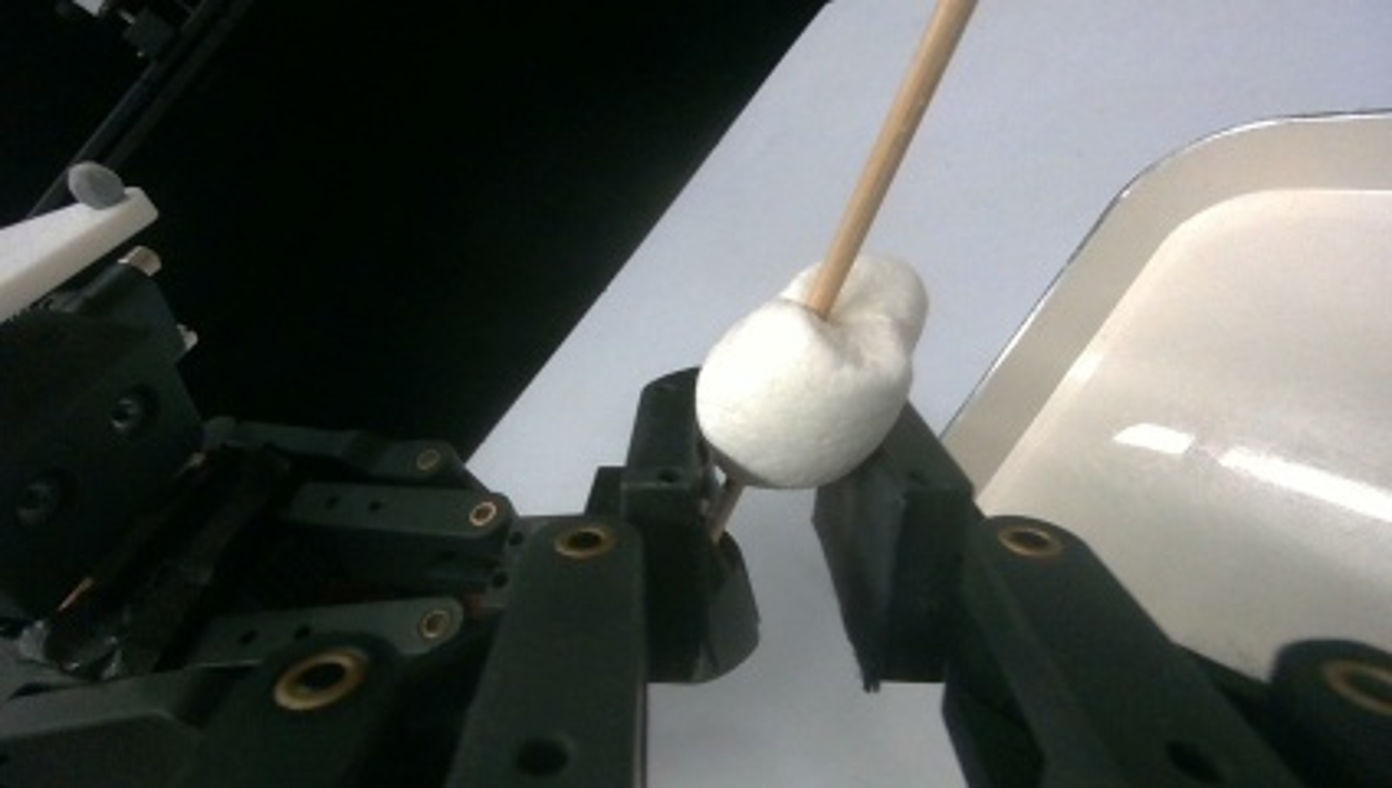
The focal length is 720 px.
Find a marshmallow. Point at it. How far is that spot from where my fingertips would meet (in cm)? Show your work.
Where the fingertips would meet: pixel (751, 435), depth ≈ 11.2 cm
Marshmallow: pixel (805, 379), depth ≈ 7.9 cm
Forward = object depth - fingertip depth = 7.9 - 11.2 = -3.3 cm
Right of the fingertips ≈ 0.3 cm
Down from the fingertips ≈ -0.8 cm
Total distance = √(forward² + right² + down²) = √((-3.3)² + 0.3² + (-0.8)²) = 3.4 cm
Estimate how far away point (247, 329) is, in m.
0.911
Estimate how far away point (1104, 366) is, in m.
0.190
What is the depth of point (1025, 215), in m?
0.245
